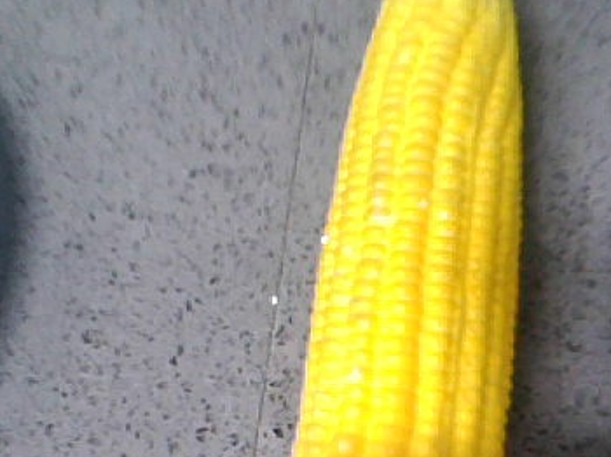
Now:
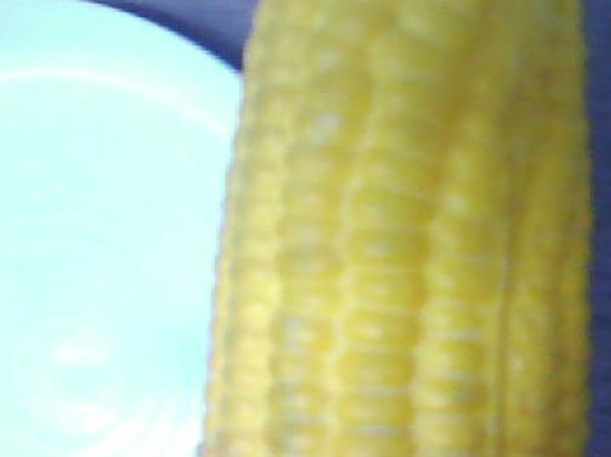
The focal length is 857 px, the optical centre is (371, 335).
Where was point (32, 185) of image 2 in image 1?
out of view
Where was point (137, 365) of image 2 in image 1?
out of view
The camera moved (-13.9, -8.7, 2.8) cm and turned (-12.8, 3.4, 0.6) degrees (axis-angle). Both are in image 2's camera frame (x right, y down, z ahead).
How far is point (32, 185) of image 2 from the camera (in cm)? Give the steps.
Same point in image 1: out of view, so can't triangulate
Estimated depth ≈ 22.9 cm
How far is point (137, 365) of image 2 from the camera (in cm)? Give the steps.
Same point in image 1: out of view, so can't triangulate
Estimated depth ≈ 22.8 cm
